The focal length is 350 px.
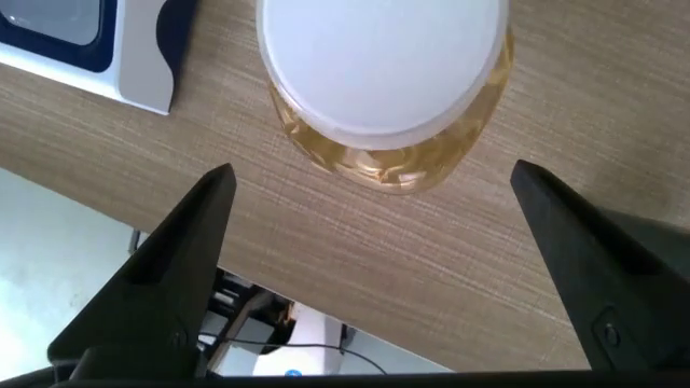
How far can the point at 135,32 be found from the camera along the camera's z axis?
7.43 inches

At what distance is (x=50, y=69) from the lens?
195 mm

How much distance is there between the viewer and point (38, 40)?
0.639ft

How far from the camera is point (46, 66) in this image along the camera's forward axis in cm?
19.4
